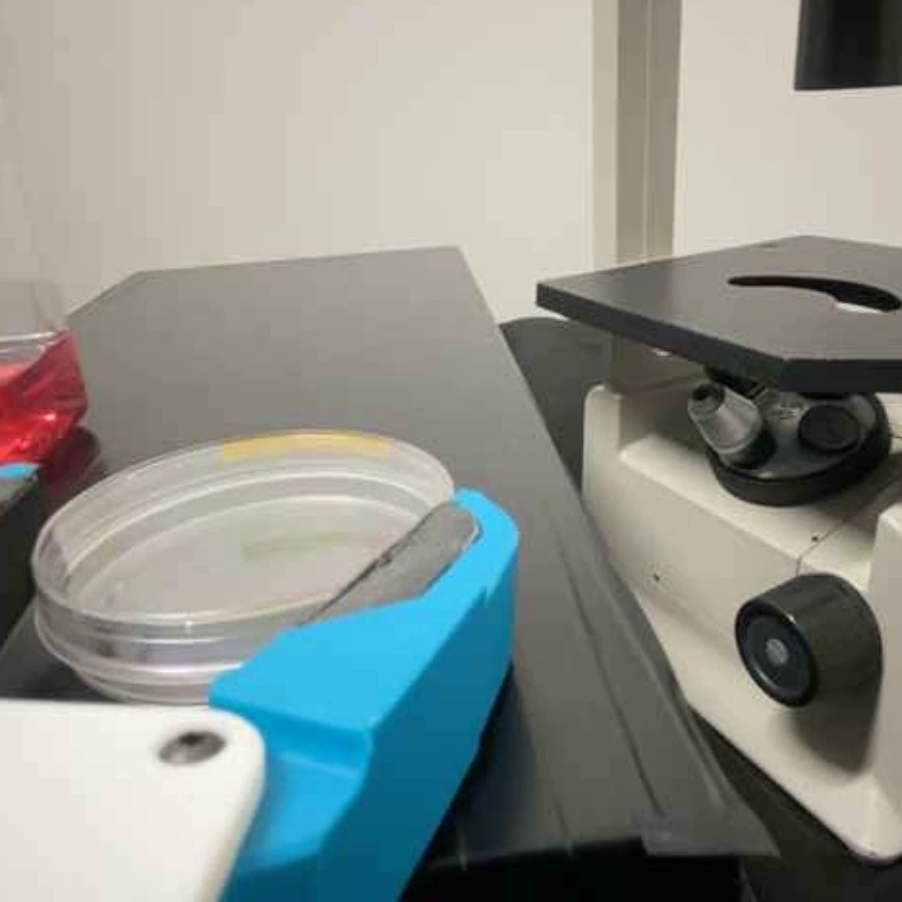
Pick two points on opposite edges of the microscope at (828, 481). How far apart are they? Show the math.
Physical size ≈ 26.4 cm
Edges: (828, 240), (828, 827)
Size in pixels = 827 - 240 = 587 px
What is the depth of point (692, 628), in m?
0.38
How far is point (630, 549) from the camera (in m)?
0.41
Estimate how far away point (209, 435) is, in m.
0.30
